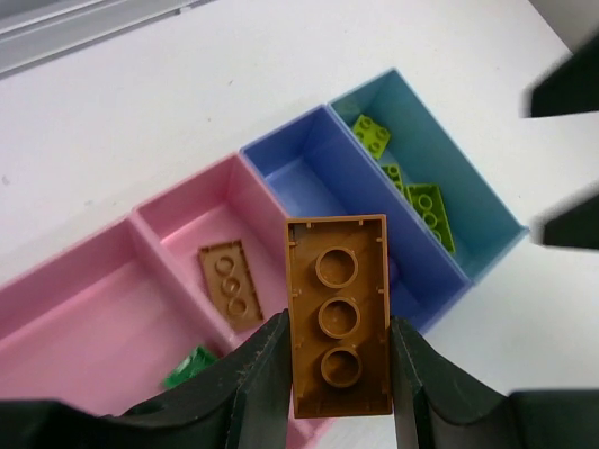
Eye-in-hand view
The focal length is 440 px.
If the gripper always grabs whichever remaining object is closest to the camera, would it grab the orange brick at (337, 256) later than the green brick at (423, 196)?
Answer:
no
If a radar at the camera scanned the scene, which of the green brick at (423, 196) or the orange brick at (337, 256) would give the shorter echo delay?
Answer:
the orange brick
